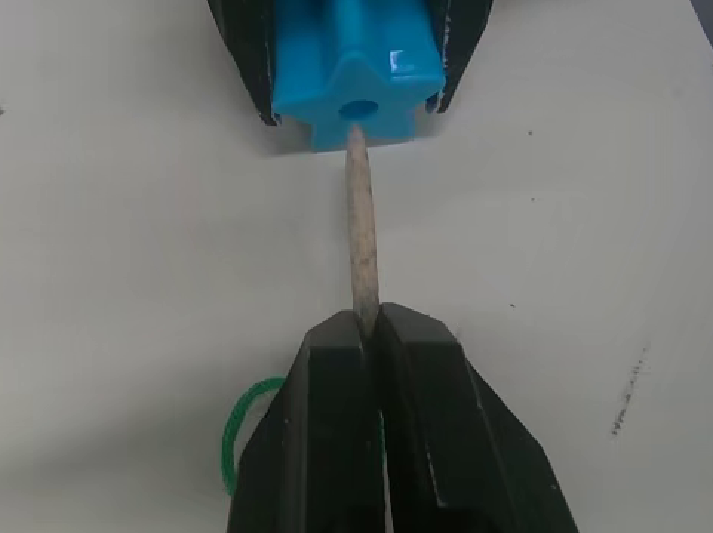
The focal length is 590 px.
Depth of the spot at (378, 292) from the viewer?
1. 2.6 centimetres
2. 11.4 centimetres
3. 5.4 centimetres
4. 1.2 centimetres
2. 11.4 centimetres
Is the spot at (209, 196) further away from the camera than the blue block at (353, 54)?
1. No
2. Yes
2. Yes
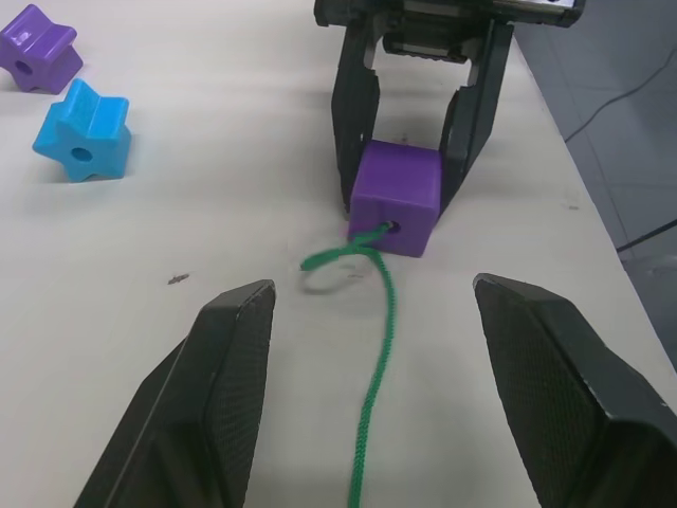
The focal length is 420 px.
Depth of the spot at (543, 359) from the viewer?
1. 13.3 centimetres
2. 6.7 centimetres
2. 6.7 centimetres
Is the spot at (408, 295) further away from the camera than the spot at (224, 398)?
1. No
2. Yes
2. Yes
